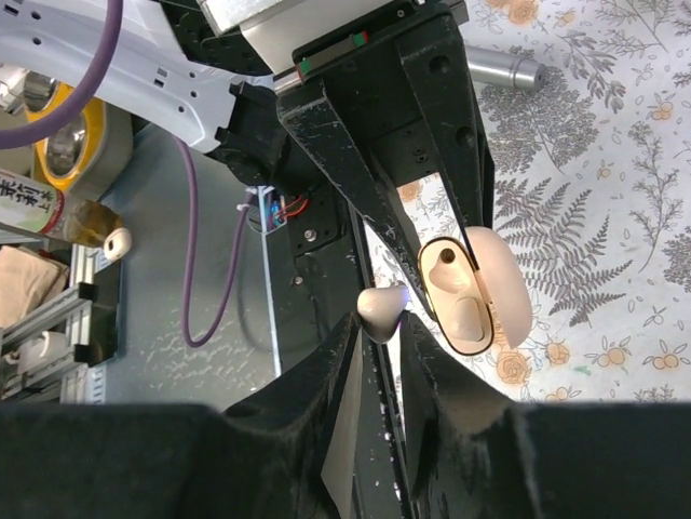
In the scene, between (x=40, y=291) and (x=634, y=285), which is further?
(x=40, y=291)

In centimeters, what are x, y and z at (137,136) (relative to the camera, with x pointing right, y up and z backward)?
(-37.4, 22.2, -87.6)

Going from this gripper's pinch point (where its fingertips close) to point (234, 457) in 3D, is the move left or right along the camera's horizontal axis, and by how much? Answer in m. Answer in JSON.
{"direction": "left", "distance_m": 0.020}

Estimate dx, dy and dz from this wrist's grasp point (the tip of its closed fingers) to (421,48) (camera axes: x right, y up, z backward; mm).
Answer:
(15, 94, -13)

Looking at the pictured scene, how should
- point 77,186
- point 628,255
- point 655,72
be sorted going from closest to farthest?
point 628,255 → point 655,72 → point 77,186

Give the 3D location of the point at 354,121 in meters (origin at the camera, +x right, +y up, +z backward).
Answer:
(0.004, 0.059, -0.202)

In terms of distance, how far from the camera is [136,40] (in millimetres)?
419

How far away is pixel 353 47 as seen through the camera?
0.571 feet

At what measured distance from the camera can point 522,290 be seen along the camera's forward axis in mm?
180

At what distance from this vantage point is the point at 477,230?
0.18 metres

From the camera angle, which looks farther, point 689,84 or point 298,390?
point 689,84

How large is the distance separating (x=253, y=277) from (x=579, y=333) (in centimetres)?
38.8

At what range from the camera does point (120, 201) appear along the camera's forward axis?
33.34 inches

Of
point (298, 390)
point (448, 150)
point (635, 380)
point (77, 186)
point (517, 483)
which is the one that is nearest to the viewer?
point (517, 483)

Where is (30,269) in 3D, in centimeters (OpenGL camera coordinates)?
(-85.2, -2.8, -133.1)

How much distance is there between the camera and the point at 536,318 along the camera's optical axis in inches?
15.28

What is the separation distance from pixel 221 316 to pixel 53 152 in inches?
21.89

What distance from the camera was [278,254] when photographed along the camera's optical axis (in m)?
0.58

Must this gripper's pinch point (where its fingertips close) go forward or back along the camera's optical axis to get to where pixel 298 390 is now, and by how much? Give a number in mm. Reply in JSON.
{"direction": "back", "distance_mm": 64}

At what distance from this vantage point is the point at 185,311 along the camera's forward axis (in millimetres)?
613

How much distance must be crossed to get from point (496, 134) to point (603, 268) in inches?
6.77

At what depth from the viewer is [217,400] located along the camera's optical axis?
1.893 feet

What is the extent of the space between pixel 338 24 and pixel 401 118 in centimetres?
4.9

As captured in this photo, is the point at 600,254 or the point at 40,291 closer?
the point at 600,254

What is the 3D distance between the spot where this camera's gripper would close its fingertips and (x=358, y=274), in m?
0.36

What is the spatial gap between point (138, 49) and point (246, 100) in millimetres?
99

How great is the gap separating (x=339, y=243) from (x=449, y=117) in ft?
1.17
